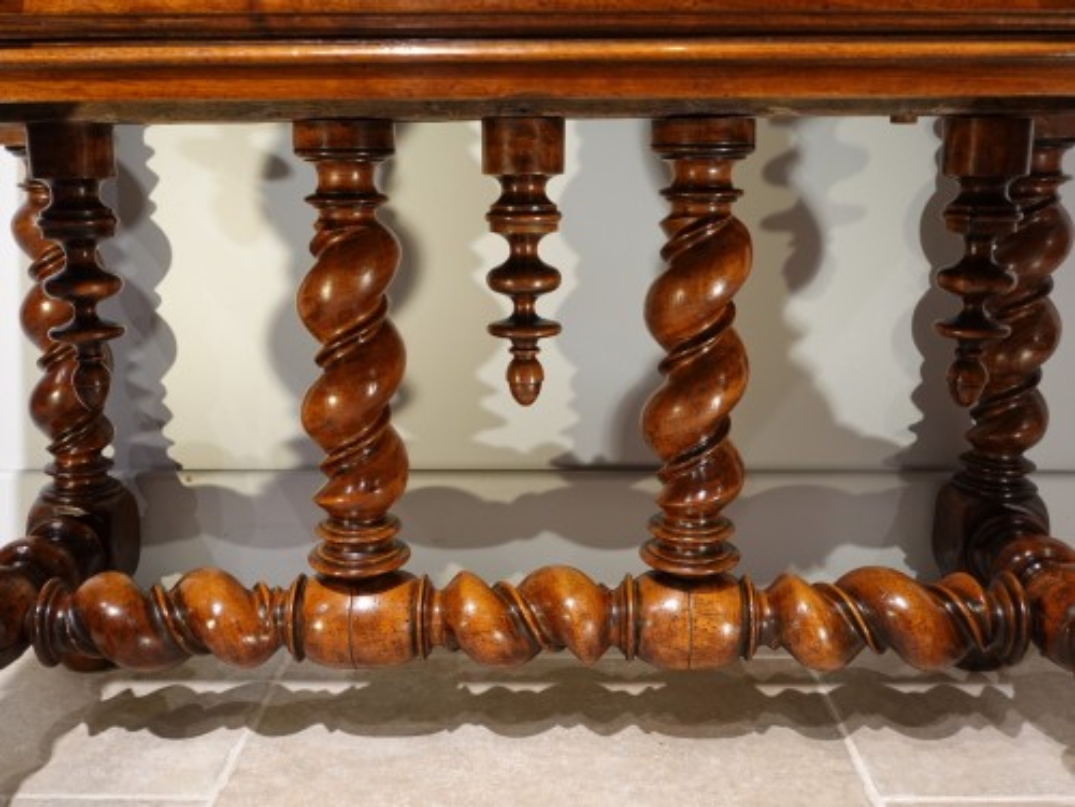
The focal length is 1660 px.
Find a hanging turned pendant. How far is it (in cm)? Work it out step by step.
Position in the image: (523, 235)
Endpoints: (521, 119), (525, 405)
Apparent span = √((525 - 521)² + (405 - 119)²) = 286 px
Actual span ≈ 25.0 cm
Distance = focal length · actual span / apparent span = 1660 · 25.0 / 286 = 145.1 cm
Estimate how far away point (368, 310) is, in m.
1.49
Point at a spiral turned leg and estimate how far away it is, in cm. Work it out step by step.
Position in the image: (699, 347)
Endpoints: (691, 575), (704, 119)
Apparent span = √((704 - 691)² + (575 - 119)²) = 456 px
Actual span ≈ 41.0 cm
Distance = focal length · actual span / apparent span = 1660 · 41.0 / 456 = 149.3 cm
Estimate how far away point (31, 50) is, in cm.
129.5
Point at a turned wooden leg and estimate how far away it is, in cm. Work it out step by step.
Position in the image: (351, 349)
Endpoints: (342, 121), (360, 577)
Apparent span = √((360 - 342)² + (577 - 121)²) = 456 px
Actual span ≈ 41.1 cm
Distance = focal length · actual span / apparent span = 1660 · 41.1 / 456 = 149.6 cm
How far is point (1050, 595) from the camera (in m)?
1.57
